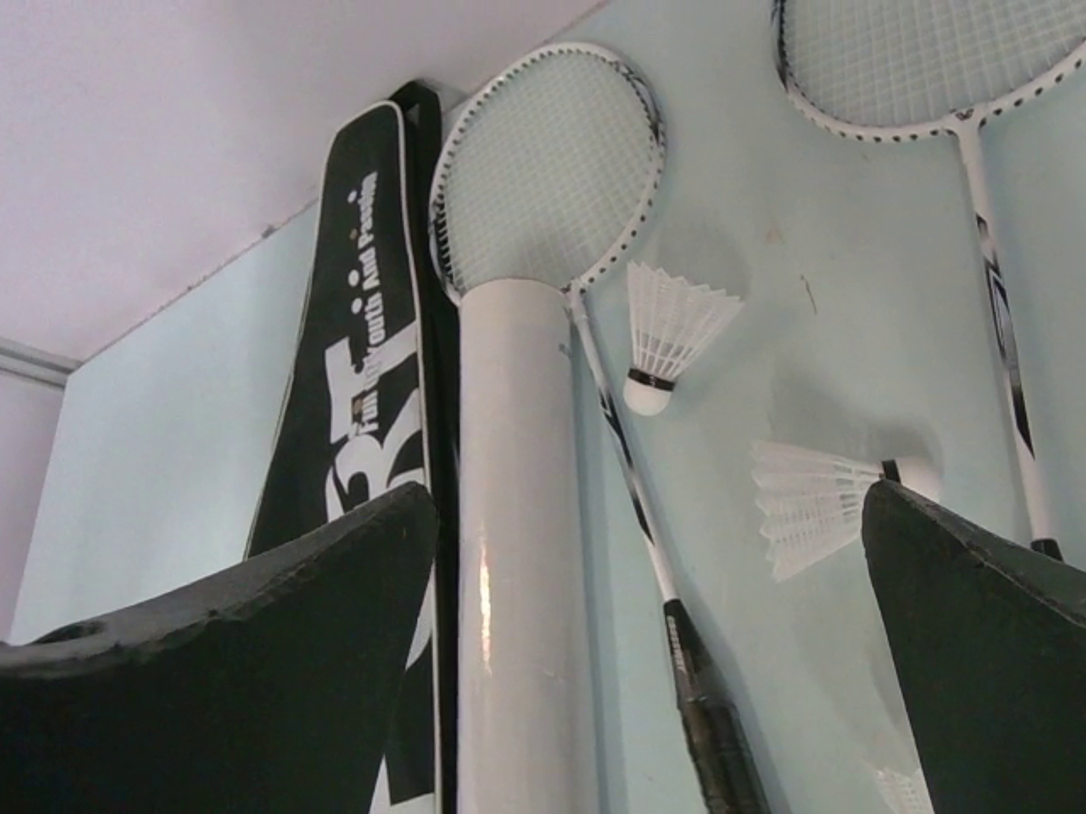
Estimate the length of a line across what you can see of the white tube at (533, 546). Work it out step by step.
Physical size ≈ 6.0 cm
Edge pixels: (462, 546), (579, 546)
Size in the image = 579 - 462 = 117 px
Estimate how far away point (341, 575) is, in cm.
10.5
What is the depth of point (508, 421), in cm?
39.4
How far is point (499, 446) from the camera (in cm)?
38.9
